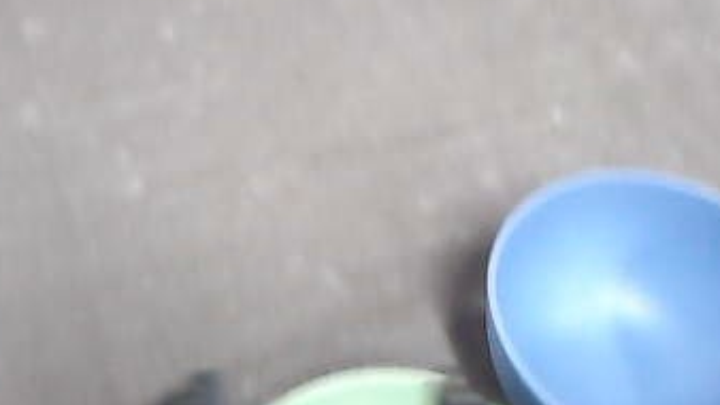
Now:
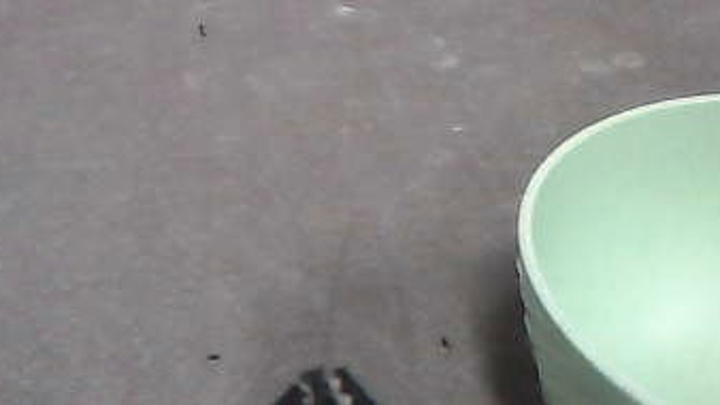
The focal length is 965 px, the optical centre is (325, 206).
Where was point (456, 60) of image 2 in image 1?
[143, 182]
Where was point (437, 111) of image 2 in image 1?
[130, 257]
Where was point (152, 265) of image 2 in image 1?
out of view
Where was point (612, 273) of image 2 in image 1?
out of view
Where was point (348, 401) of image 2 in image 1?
on the gripper
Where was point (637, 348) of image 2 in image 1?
out of view
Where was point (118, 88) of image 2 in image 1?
out of view
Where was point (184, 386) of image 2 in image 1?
out of view
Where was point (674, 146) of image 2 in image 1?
out of view
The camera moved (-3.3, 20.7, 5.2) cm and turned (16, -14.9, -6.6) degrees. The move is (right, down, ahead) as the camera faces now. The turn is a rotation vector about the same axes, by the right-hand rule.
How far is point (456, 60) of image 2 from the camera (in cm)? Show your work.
Same point in image 1: (143, 182)
Lens distortion: small
Corrected for the turn = (143, 182) rotated by (-16, 14.9, 6.6) degrees = (384, 449)
Parallax in y = 449 - 60 = 389 px
Pixels from centre = 449 - 206 = 243 px
Depth = (focal length * move down - pixels from centre * move ahead) / parallax = (965 * 20.7 - 243 * 5.2) / 389 = (19975.5 - 1263.6) / 389 = 18711.9 / 389 = 48.1 cm
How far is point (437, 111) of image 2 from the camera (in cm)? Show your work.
Same point in image 1: (130, 257)
Lens distortion: small
Corrected for the turn = (130, 257) rotated by (-16, 14.9, 6.6) degrees = (360, 526)
Parallax in y = 526 - 111 = 415 px
Pixels from centre = 526 - 206 = 320 px
Depth = (focal length * move down - pixels from centre * move ahead) / parallax = (965 * 20.7 - 320 * 5.2) / 415 = (19975.5 - 1664) / 415 = 18311.5 / 415 = 44.1 cm
